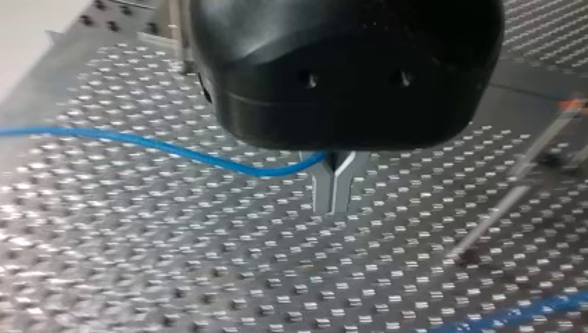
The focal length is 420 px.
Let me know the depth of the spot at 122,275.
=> 29.8 cm
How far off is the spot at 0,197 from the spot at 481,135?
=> 42.5 cm
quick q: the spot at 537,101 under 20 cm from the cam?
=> no
